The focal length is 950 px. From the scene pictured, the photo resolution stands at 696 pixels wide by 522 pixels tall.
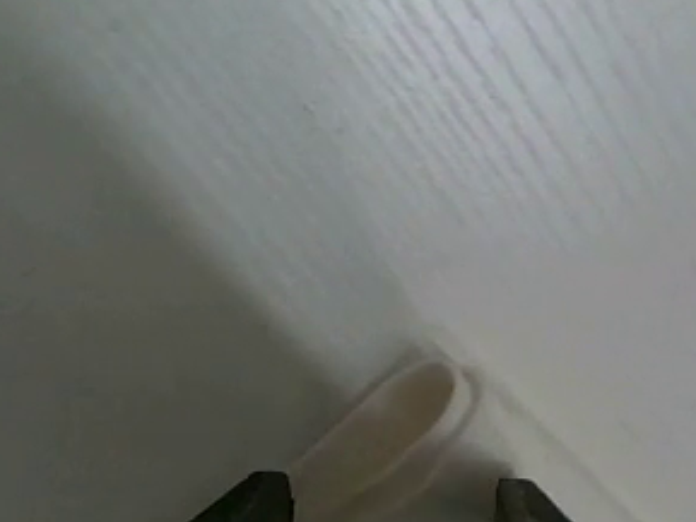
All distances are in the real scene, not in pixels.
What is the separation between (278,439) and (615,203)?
67 millimetres

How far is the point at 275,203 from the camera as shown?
0.463 feet

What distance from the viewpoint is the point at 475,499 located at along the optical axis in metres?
0.163

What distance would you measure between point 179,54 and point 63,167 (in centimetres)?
2.2

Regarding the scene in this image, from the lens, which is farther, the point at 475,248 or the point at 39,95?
the point at 475,248

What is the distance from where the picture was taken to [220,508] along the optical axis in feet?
0.409

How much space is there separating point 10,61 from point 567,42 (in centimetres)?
7.7

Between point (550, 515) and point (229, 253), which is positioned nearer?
point (550, 515)

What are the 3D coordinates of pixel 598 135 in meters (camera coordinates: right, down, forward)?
(0.039, -0.019, 0.150)

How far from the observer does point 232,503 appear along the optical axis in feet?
0.417

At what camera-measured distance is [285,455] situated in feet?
0.505

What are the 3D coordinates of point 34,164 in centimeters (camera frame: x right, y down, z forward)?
(-4.1, -1.2, 13.2)

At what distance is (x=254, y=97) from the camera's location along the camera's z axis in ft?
0.447

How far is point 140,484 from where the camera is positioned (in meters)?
0.149

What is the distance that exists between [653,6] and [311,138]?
5.6 cm

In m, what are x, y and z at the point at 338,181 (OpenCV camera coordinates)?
(-0.001, -0.011, 0.142)

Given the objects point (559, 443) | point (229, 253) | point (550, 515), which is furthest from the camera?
point (559, 443)

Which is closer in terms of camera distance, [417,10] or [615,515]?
[417,10]

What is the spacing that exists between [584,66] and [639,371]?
2.17 inches

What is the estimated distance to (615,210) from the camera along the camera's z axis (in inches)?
6.08

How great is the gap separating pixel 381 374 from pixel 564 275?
0.113 feet

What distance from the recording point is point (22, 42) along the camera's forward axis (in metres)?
0.127

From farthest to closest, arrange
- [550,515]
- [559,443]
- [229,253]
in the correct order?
[559,443] > [229,253] > [550,515]
